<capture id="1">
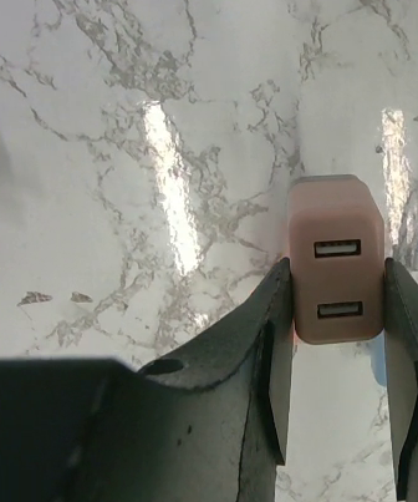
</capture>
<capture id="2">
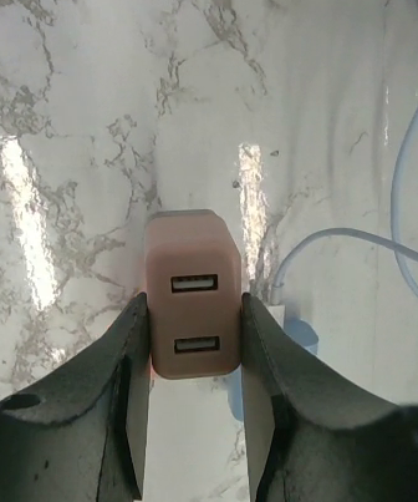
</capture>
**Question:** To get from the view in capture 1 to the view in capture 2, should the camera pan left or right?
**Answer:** right

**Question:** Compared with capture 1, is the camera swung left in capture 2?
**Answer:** no

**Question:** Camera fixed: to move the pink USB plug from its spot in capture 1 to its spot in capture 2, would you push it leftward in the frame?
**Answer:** yes

